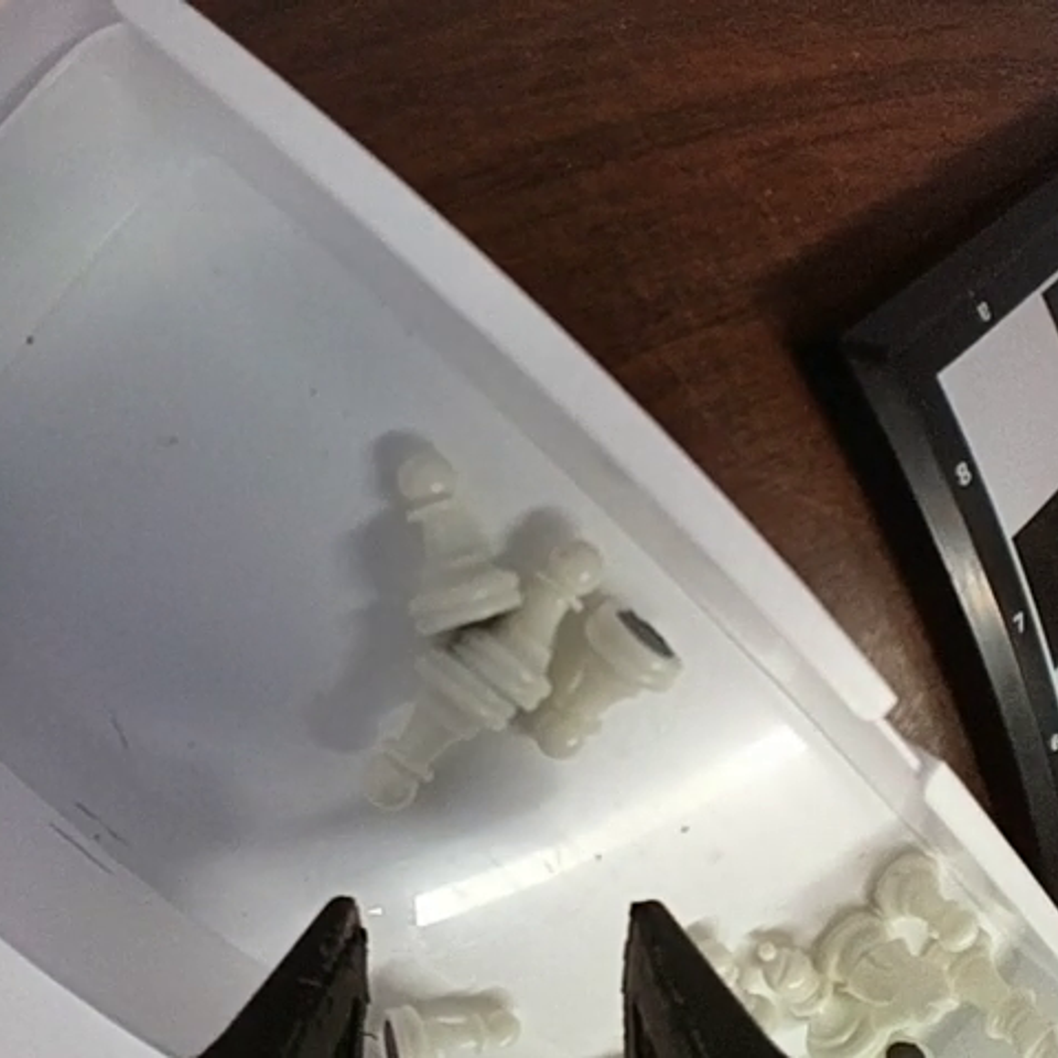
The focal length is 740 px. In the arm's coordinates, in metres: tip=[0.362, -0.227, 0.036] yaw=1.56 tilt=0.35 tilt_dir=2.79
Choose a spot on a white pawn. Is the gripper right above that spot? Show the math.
White pawn: at (466, 589)
Where the gripper would land: (480, 857)
Gap right in the image ≈ -0.004 m
Gap up in the image ≈ 0.047 m
Image right, in the arm's axes = (cos(yaw), sin(yaw)) = (cos(1.56), sin(1.56)) = (0.011, 1.000)
Image up, in the arm's axes = (-sin(yaw), cos(yaw)) = (-1.000, 0.011)
Move = gap right × image right + gap up × image up = -0.004 × (0.011, 1.000) + 0.047 × (-1.000, 0.011) = (-0.047, -0.003) m
Target = tip + move = (0.362, -0.227) + (-0.047, -0.003) = (0.315, -0.230) m
Length of the move = √((-0.047)² + (-0.003)²) = 0.047 m
Lined up (within 0.02 m)? 0.047 ≥ 0.02, so no
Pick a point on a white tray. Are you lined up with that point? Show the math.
White tray: at (113, 342)
Where the gripper would land: (480, 857)
Gap right in the image ≈ -0.056 m
Gap up in the image ≈ 0.083 m
Image right, in the arm's axes = (cos(yaw), sin(yaw)) = (cos(1.56), sin(1.56)) = (0.011, 1.000)
Image up, in the arm's axes = (-sin(yaw), cos(yaw)) = (-1.000, 0.011)
Move = gap right × image right + gap up × image up = -0.056 × (0.011, 1.000) + 0.083 × (-1.000, 0.011) = (-0.084, -0.055) m
Target = tip + move = (0.362, -0.227) + (-0.084, -0.055) = (0.278, -0.282) m
Length of the move = √((-0.084)² + (-0.055)²) = 0.100 m
Lined up (within 0.02 m)? 0.100 ≥ 0.02, so no
